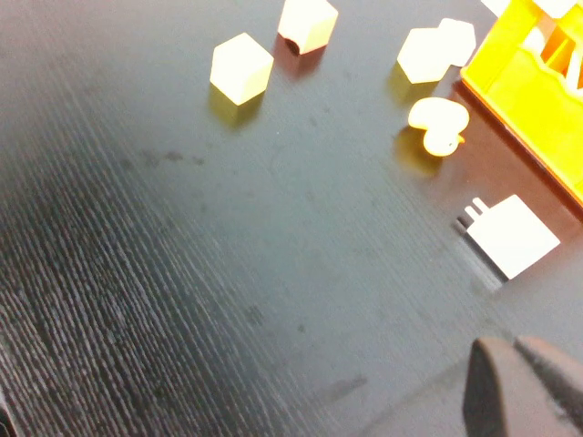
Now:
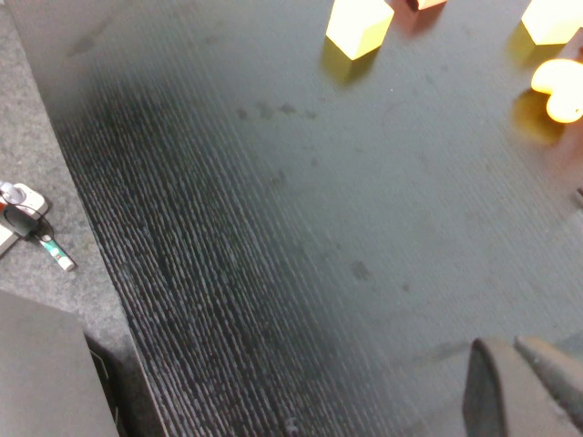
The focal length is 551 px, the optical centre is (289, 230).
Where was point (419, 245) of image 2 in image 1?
[312, 284]
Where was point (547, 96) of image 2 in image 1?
[424, 131]
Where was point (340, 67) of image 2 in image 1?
[226, 113]
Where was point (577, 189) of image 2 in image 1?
[457, 218]
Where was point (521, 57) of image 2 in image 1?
[399, 96]
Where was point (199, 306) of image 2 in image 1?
[84, 371]
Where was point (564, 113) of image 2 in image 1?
[439, 147]
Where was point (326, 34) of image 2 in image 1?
[210, 80]
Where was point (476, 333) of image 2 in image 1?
[371, 367]
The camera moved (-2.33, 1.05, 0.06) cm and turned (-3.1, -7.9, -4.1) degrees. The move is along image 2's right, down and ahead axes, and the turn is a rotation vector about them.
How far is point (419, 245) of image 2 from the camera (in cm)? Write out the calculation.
Match in image 1: (312, 284)
Lens distortion: small
Corrected for the turn = (312, 284) rotated by (3.1, 7.9, 4.1) degrees = (386, 259)
Parallax in x = 386 − 419 = -33 px
Pixels from centre = 386 − 289 = 97 px
Depth = (focal length × move right − pixels from centre × move ahead) ÷ parallax = (551 × (-2.33) − 97 × 0.06) ÷ (-33) = (-1283.83 − 5.82) ÷ (-33) = -1289.65 ÷ (-33) = 39.1 cm
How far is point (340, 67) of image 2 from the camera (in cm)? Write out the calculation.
Match in image 1: (226, 113)
Lens distortion: small
Corrected for the turn = (226, 113) rotated by (3.1, 7.9, 4.1) degrees = (312, 81)
Parallax in x = 312 − 340 = -28 px
Pixels from centre = 312 − 289 = 23 px
Depth = (focal length × move right − pixels from centre × move ahead) ÷ parallax = (551 × (-2.33) − 23 × 0.06) ÷ (-28) = (-1283.83 − 1.38) ÷ (-28) = -1285.21 ÷ (-28) = 45.9 cm
